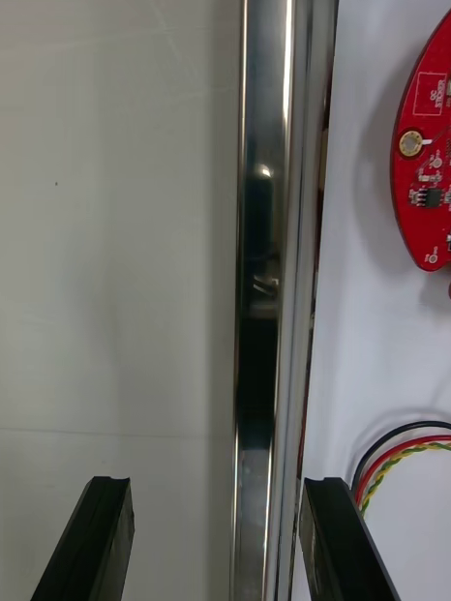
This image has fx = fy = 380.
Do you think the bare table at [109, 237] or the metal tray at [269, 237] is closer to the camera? The metal tray, I think.
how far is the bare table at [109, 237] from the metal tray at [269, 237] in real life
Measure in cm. ~5.8 centimetres
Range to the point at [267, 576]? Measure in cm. I'd say 12.0 centimetres.
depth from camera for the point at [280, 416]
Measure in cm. It's roughly 10.6 centimetres from the lens.
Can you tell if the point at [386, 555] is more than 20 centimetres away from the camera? No
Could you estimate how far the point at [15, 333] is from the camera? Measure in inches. 5.3 inches, roughly.
